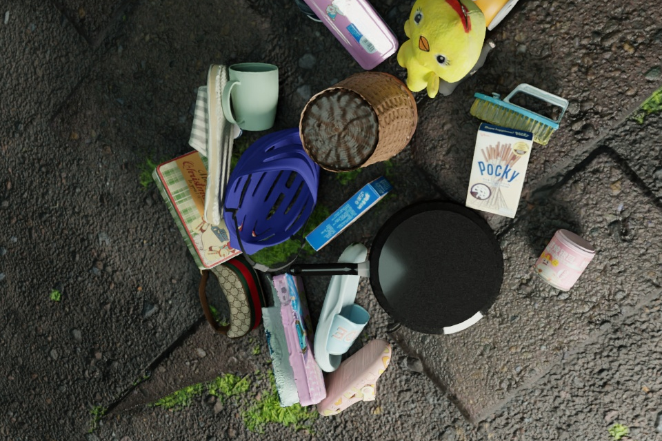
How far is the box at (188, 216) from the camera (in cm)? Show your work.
Edges: (174, 158), (222, 263)
Actual size across the line of sight ≈ 20.9 cm
Size in the image = √((222 − 174)² + (263 − 158)²) = 115 px
Focal length ≈ 630 px
Distance = focal length × actual size / size in the image = 630 × 20.9 / 115 = 114.5 cm
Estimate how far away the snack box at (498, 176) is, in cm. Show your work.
Edges: (507, 127), (487, 212)
Actual size across the line of sight ≈ 13.6 cm
Size in the image = √((507 − 487)² + (212 − 127)²) = 87 px
Distance = focal length × actual size / size in the image = 630 × 13.6 / 87 = 98.5 cm
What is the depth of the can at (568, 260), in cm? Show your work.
Edges: (580, 236), (548, 284)
Actual size across the line of sight ≈ 9.0 cm
Size in the image = √((580 − 548)² + (284 − 236)²) = 58 px
Distance = focal length × actual size / size in the image = 630 × 9.0 / 58 = 97.8 cm
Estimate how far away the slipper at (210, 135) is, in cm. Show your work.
Edges: (226, 78), (203, 218)
Actual size across the line of sight ≈ 24.3 cm
Size in the image = √((226 − 203)² + (218 − 78)²) = 142 px
Distance = focal length × actual size / size in the image = 630 × 24.3 / 142 = 107.8 cm
